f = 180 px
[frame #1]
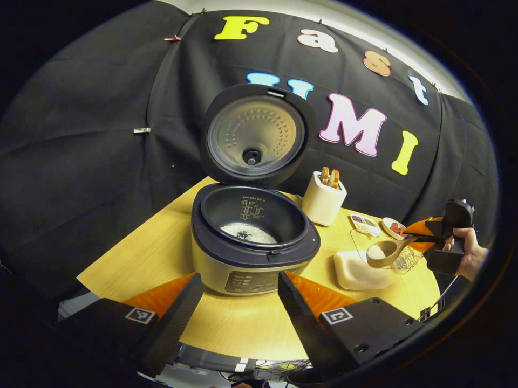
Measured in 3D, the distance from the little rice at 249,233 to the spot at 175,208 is twenty-eight centimetres.
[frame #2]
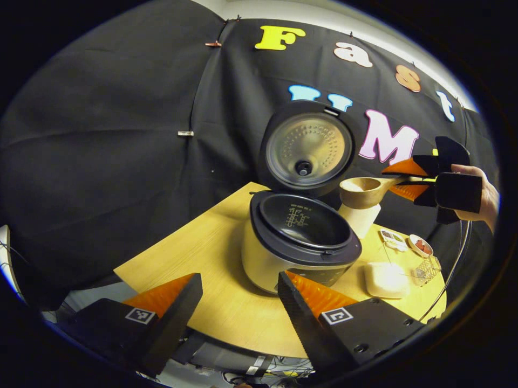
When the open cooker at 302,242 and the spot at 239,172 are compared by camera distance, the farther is the spot at 239,172.
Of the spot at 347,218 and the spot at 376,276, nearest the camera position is the spot at 376,276.
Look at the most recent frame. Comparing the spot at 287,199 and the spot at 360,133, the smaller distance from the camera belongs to the spot at 360,133.
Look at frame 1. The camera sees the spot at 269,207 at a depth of forty-two centimetres.
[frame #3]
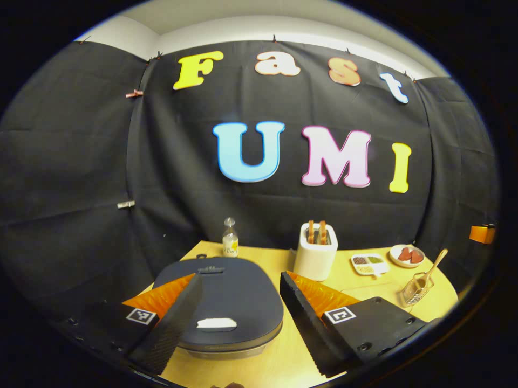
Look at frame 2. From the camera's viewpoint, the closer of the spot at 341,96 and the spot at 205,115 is the spot at 341,96.
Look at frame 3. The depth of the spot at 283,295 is twelve centimetres.
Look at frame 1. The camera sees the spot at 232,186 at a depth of thirty-nine centimetres.
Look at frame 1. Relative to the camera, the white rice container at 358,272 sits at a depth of thirty-three centimetres.
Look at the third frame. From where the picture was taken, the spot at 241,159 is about seventy-seven centimetres away.
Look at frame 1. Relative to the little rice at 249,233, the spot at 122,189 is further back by twenty-nine centimetres.
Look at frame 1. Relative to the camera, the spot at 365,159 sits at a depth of seventy-eight centimetres.
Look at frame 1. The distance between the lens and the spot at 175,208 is fifty-two centimetres.
